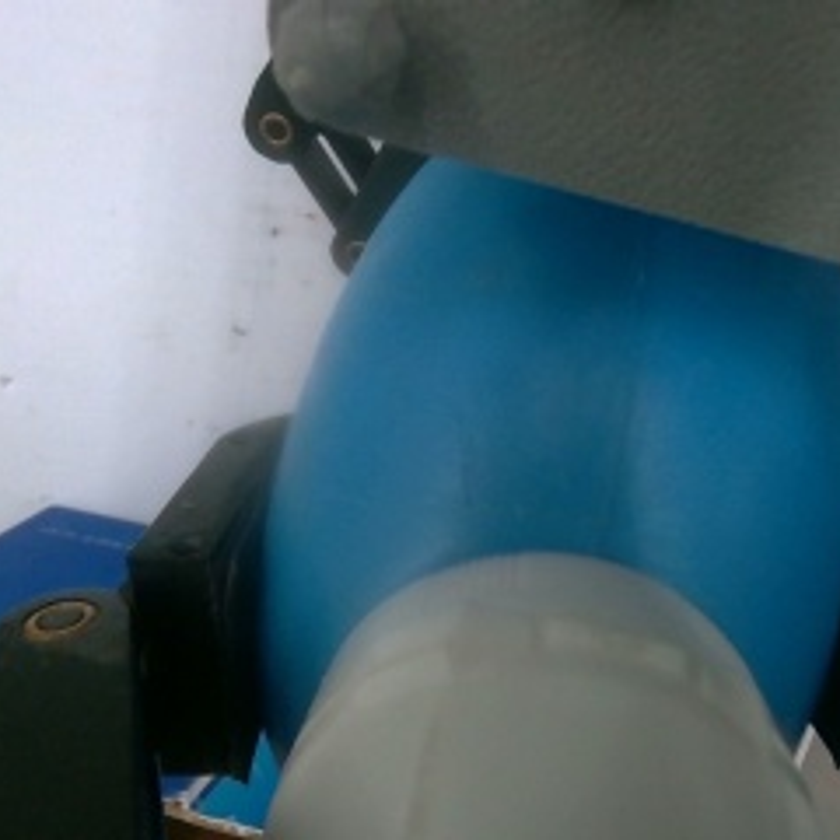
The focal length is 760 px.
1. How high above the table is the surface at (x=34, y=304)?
0mm.
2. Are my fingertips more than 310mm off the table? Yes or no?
No.
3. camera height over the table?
327mm.
